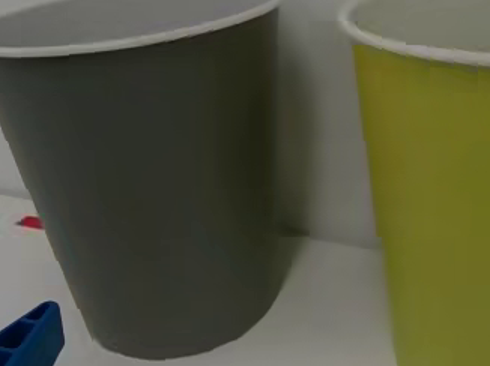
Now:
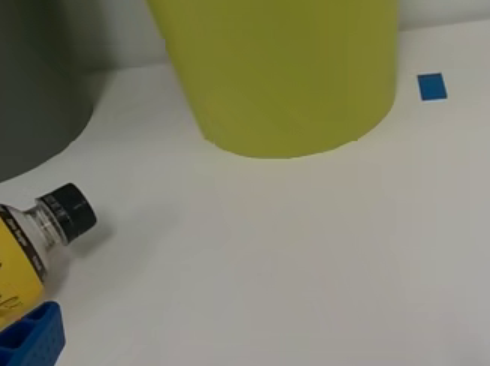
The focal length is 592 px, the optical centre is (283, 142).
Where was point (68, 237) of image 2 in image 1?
out of view
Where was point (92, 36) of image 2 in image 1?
[296, 199]
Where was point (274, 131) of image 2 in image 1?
out of view
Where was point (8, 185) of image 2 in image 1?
[179, 364]
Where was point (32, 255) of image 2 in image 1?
out of view
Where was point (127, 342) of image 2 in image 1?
out of view
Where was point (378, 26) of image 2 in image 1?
out of view
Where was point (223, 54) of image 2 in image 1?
[458, 323]
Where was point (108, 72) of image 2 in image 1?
[304, 239]
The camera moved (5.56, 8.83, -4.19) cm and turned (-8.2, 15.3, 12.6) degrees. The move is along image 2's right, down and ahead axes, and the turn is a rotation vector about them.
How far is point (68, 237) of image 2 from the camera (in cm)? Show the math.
Same point in image 1: out of view, so can't triangulate
Estimated depth ~ 33.5 cm
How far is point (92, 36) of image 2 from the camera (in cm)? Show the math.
Same point in image 1: (296, 199)
Lens distortion: small
Corrected for the turn = (296, 199) rotated by (8.2, -15.3, -12.6) degrees = (139, 128)
Disparity in y = 128 - 36 = 92 px
Pixels from centre = 128 - 142 = -14 px
Depth = (focal length * move down - pixels from centre * move ahead) / disparity = (592 * 8.83 - (-14) * (-4.19)) / 92 = (5227.36 - 58.66) / 92 = 5168.7 / 92 = 56.2 cm
